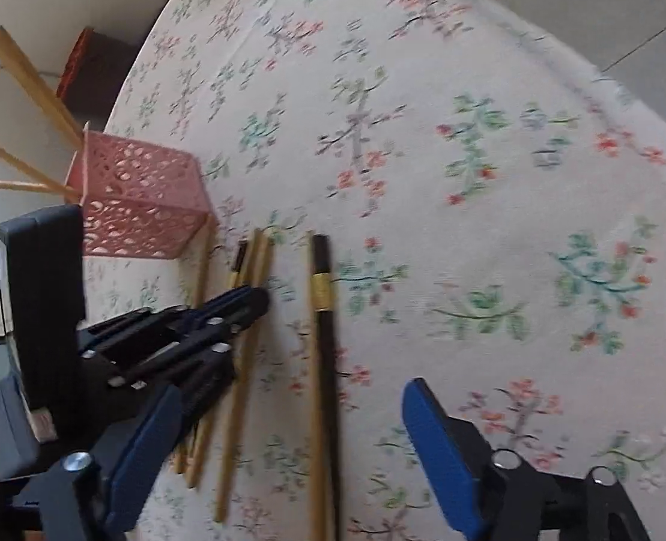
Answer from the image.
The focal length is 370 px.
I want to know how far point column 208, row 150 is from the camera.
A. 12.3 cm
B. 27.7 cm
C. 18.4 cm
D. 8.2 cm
B

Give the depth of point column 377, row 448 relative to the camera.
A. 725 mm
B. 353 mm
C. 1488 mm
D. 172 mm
D

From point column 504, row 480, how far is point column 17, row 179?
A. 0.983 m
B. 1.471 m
A

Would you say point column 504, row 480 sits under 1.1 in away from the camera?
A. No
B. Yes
A

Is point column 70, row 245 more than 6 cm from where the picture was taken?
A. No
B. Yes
B

